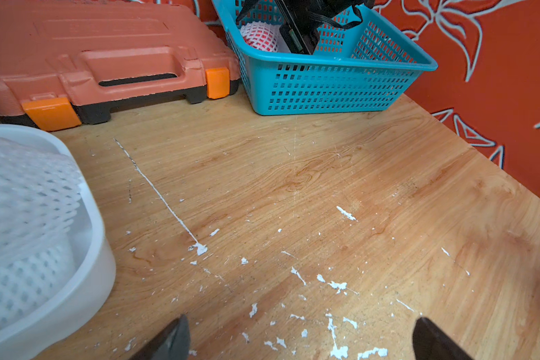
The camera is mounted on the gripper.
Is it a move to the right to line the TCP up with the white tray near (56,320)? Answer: No.
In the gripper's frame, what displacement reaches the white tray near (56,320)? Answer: 14.7 centimeters to the left, 3.4 centimeters down, 2.9 centimeters forward.
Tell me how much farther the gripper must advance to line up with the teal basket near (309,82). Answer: 30.3 centimeters.
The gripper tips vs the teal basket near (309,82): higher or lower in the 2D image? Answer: Lower.
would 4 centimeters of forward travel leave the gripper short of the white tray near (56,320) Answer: No.
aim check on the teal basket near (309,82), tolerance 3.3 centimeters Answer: No.
